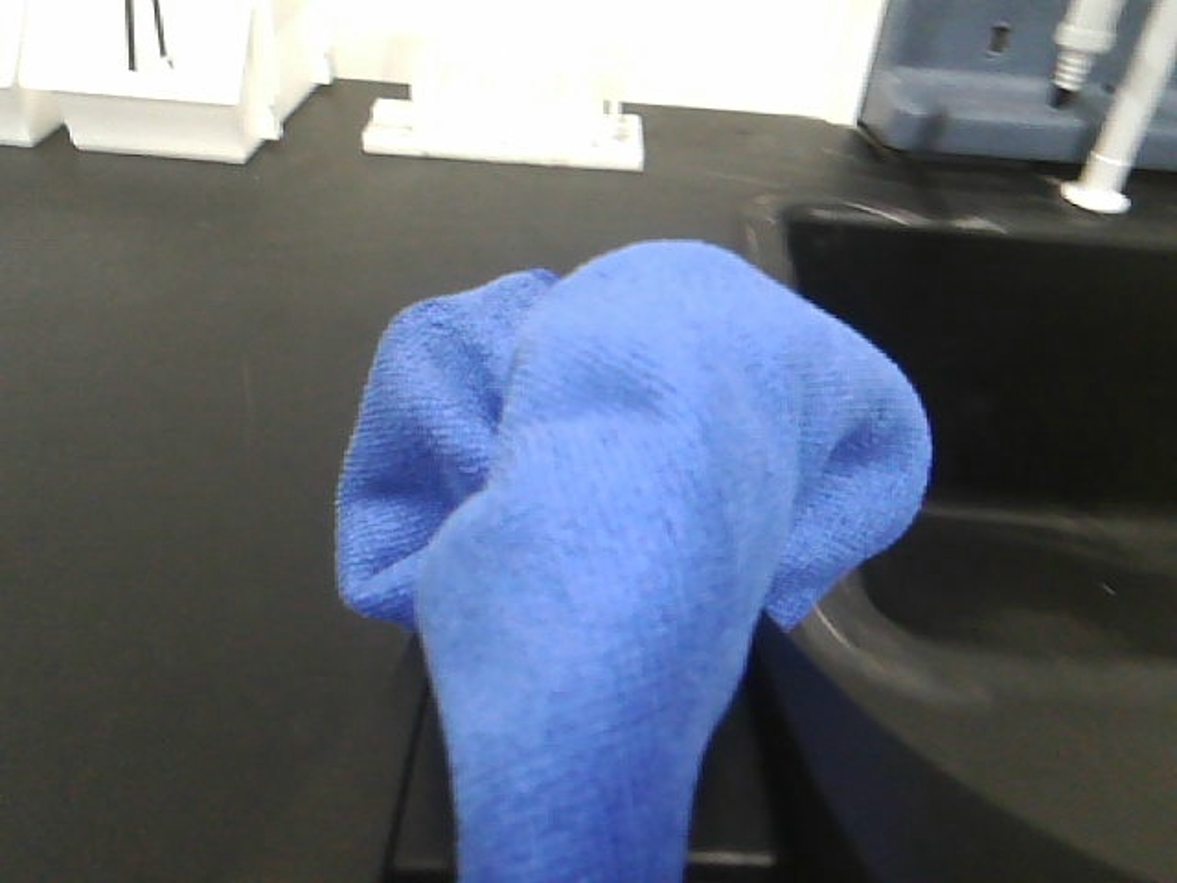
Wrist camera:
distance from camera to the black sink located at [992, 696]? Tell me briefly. The depth is 33.6 cm.
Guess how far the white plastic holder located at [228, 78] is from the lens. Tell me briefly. It's 62.3 cm away.
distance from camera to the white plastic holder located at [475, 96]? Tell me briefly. Approximately 70.3 cm.
